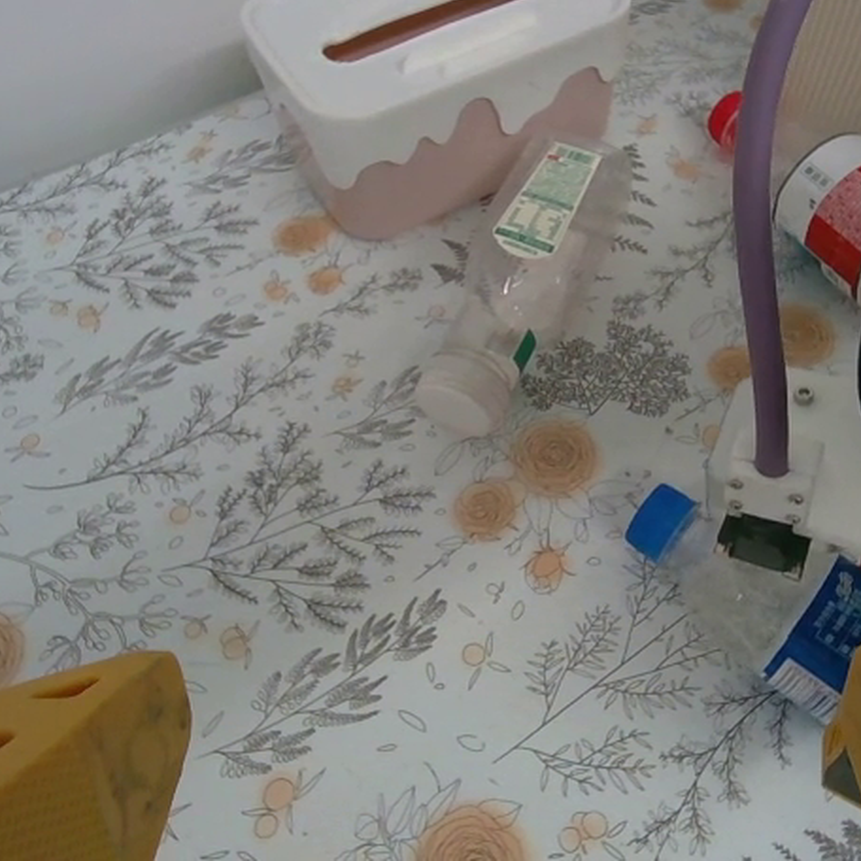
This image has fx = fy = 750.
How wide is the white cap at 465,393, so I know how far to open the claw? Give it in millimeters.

Roughly 40 mm

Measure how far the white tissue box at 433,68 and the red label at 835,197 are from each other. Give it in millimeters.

Roughly 206 mm

